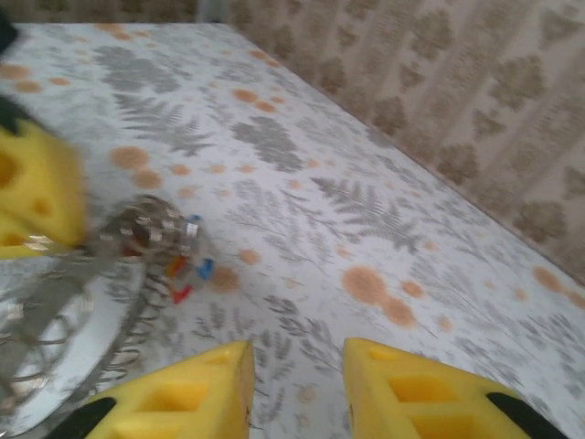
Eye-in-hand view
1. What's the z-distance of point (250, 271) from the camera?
0.337 meters
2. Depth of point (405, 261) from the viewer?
0.404 meters
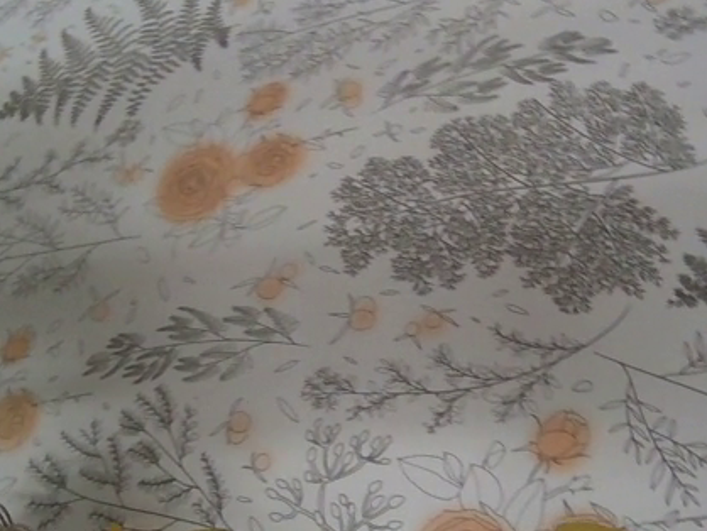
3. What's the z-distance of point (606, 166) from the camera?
0.268 meters
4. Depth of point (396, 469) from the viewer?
0.245 meters
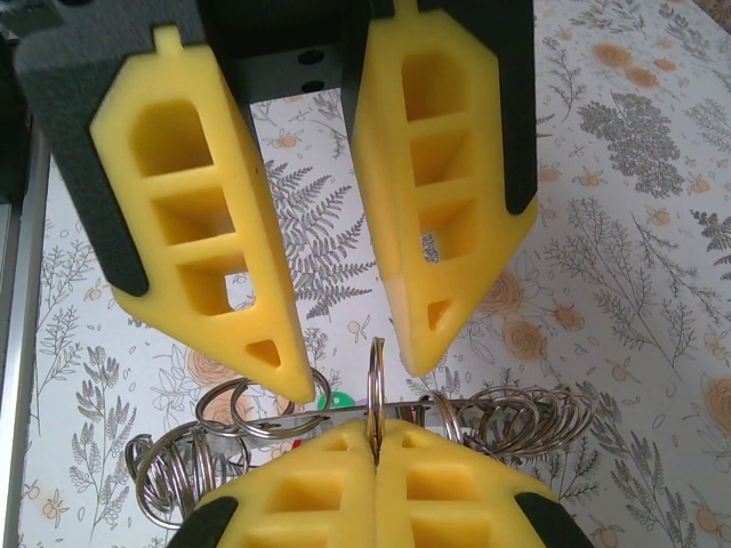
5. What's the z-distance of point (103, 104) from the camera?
0.063 meters
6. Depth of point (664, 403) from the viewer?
0.286 meters
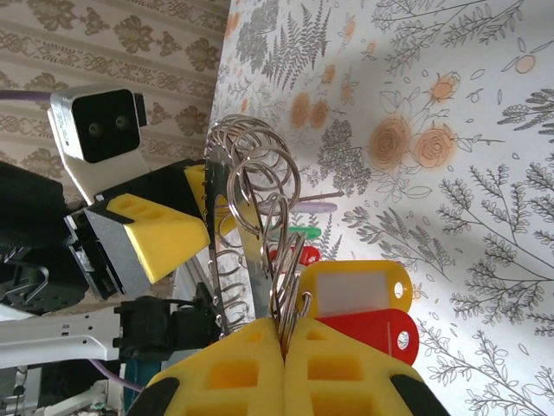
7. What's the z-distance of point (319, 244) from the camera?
0.326 meters
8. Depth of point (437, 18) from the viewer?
0.227 meters
